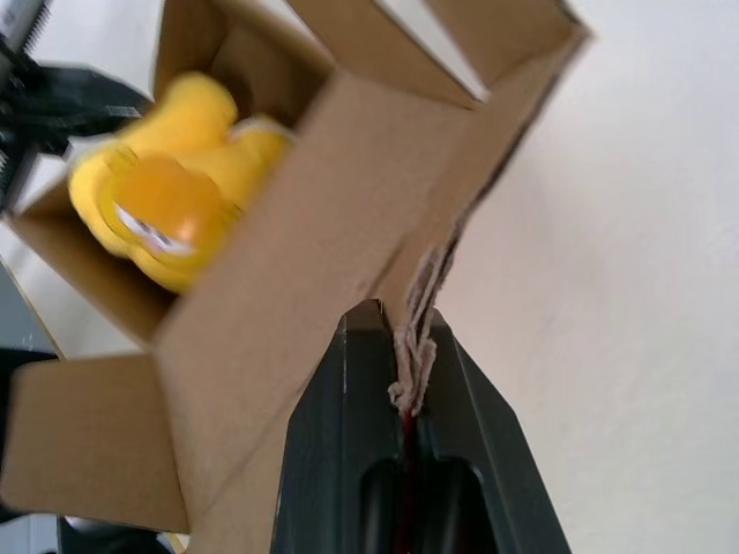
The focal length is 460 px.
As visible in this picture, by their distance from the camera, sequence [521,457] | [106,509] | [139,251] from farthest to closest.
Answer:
[139,251] > [106,509] > [521,457]

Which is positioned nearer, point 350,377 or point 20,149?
point 350,377

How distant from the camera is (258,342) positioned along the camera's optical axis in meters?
0.156

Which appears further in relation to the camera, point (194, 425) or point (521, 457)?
point (194, 425)

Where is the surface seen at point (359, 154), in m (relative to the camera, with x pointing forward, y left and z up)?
(0.164, 0.001, 0.044)

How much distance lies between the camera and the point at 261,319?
6.33 inches

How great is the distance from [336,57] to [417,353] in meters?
0.164

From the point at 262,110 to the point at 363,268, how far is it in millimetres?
142

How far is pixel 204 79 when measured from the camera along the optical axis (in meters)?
0.215

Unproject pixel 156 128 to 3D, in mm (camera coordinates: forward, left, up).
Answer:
(198, 90, 64)

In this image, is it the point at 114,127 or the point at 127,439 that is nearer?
the point at 127,439

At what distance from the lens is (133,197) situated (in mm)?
184

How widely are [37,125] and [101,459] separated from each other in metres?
0.159

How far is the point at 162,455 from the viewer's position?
15.4 cm

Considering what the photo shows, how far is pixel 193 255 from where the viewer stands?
0.187 meters

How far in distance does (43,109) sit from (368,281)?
0.615ft

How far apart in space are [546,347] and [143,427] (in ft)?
0.507

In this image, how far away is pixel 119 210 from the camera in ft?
0.607

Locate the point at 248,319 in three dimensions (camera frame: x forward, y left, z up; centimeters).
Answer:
(16.6, 4.1, -1.6)

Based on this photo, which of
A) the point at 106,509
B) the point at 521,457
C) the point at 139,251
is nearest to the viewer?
the point at 521,457

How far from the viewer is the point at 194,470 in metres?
0.146

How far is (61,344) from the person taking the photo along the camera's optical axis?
0.309 metres
